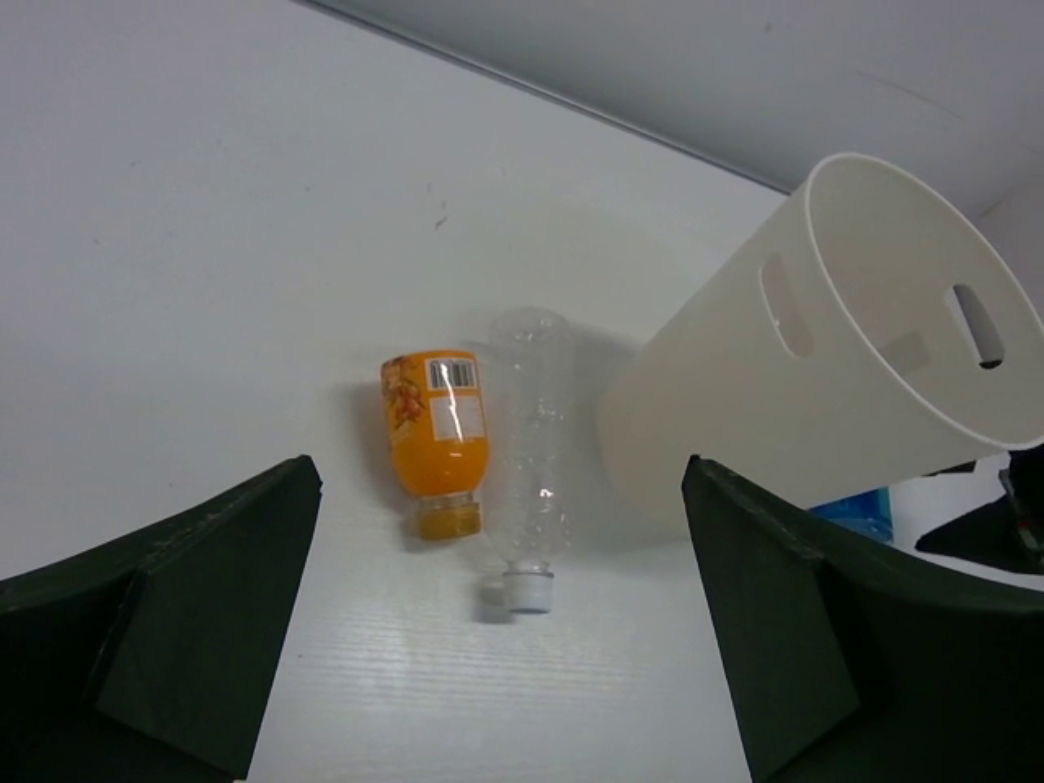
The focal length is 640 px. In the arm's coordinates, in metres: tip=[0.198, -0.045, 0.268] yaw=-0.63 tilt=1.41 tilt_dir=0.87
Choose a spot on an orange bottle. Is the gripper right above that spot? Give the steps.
Orange bottle: at (433, 395)
Going straight down, the gripper lands at: (316, 640)
Offset right in the picture ≈ 0.038 m
Offset up in the picture ≈ 0.133 m
Picture right, in the arm's axes = (cos(yaw), sin(yaw)) = (cos(-0.63), sin(-0.63)) = (0.808, -0.589)
Picture up, in the arm's axes = (-sin(yaw), cos(yaw)) = (0.589, 0.808)
Move = offset right × picture right + offset up × picture up = 0.038 × (0.808, -0.589) + 0.133 × (0.589, 0.808) = (0.109, 0.085) m
Target = tip + move = (0.198, -0.045) + (0.109, 0.085) = (0.307, 0.040) m
Distance to move = √(0.109² + 0.085²) = 0.138 m
Lined up (within 0.02 m)? 0.138 ≥ 0.02, so no
